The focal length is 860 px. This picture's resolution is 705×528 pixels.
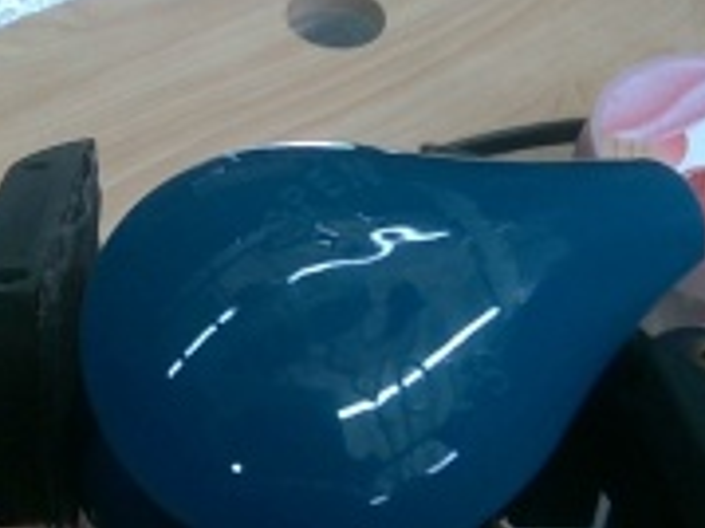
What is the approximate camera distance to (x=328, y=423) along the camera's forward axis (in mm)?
72

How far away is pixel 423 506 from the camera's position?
0.241 ft

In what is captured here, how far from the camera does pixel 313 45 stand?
0.417m

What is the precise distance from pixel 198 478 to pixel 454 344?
0.080ft

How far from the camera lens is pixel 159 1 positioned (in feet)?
1.375

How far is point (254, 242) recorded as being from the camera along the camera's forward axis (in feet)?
0.256

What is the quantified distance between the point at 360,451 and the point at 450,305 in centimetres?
1.5

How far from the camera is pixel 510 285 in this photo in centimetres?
8.1

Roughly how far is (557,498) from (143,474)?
41 millimetres

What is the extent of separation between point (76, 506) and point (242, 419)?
25mm

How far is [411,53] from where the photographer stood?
0.420 metres

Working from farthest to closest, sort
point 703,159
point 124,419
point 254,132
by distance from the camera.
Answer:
1. point 254,132
2. point 703,159
3. point 124,419

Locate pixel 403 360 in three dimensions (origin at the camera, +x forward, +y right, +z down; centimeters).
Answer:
(7.5, 0.4, 0.8)

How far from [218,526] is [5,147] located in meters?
0.322

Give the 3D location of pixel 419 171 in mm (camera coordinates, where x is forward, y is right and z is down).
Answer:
(88, 6, -9)

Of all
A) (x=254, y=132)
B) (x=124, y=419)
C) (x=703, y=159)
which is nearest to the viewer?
(x=124, y=419)

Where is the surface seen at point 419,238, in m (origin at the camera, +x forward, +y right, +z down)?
(0.081, 0.006, -0.002)

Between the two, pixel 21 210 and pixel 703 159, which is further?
pixel 703 159

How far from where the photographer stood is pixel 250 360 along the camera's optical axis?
73 mm

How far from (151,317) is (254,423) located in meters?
0.013

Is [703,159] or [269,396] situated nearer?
[269,396]

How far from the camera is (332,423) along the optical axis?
0.072 metres

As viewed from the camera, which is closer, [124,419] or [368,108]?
[124,419]
